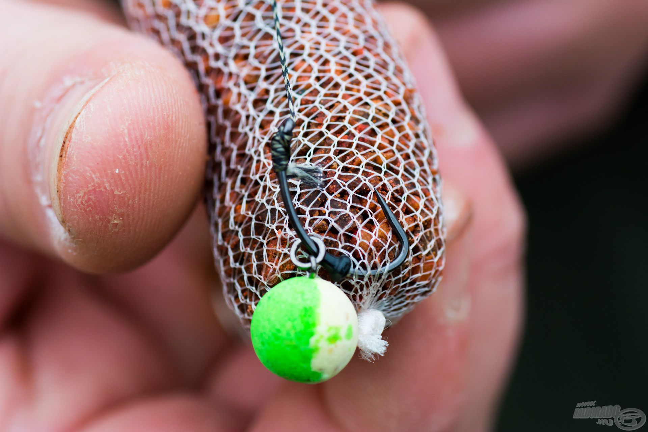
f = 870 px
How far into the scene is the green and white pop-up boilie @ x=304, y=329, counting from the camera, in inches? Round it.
Maybe 3 in.
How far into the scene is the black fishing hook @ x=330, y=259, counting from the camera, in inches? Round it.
Maybe 3 in.
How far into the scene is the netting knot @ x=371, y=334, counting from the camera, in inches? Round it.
Maybe 3 in.
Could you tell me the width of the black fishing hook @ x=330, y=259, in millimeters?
I'd say 9 mm.
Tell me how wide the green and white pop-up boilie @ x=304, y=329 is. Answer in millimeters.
Just about 10 mm.
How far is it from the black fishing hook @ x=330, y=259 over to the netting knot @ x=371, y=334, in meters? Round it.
About 0.01 m.
